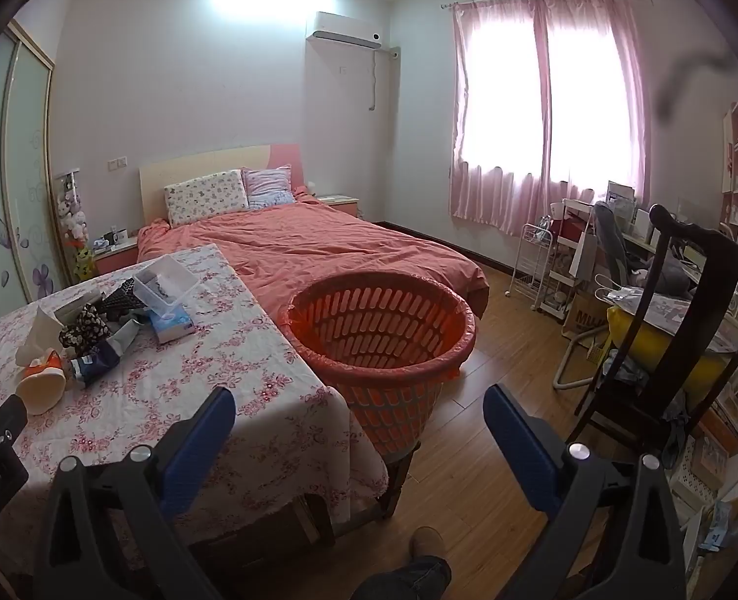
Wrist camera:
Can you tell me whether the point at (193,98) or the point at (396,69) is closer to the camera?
point at (193,98)
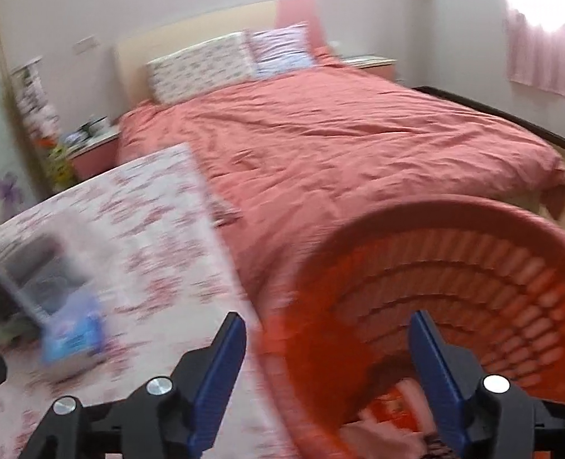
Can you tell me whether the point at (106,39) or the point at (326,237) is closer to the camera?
point at (326,237)
